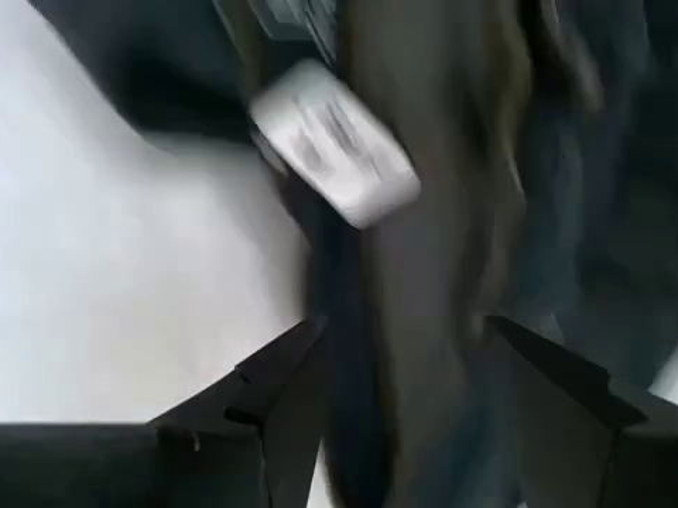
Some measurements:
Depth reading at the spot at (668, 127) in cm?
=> approximately 25.6 cm
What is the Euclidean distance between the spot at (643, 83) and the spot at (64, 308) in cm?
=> approximately 32.8 cm
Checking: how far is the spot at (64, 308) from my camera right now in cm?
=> approximately 22.3 cm
